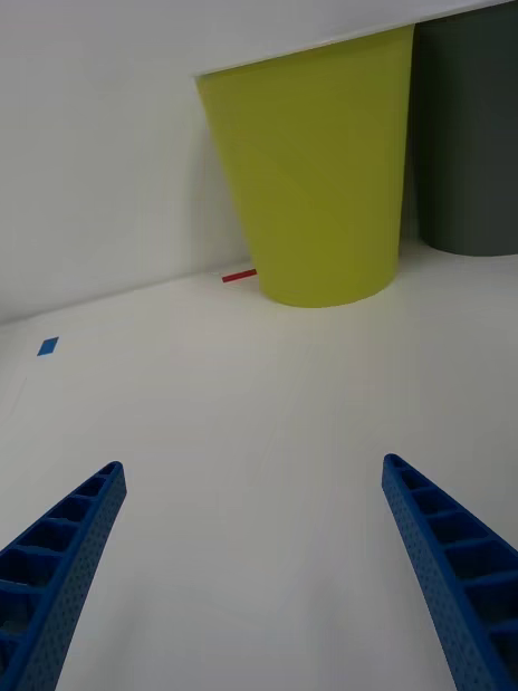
### Of the spot at [491, 191] and the spot at [120, 152], which one is farther from the camera?
The spot at [120, 152].

### Camera-to-spot at [20, 68] range?
About 0.466 meters.

### camera to the spot at [260, 253] distance pls
About 0.463 meters.

### Where along the depth axis is the spot at [481, 26], counting from the camera?
About 0.366 meters.

### Estimate depth: the spot at [469, 594].
About 0.101 meters.

### depth of the spot at [123, 241]
About 0.583 meters.

### how far between the spot at [469, 594] and the spot at [20, 68]
About 0.594 meters.

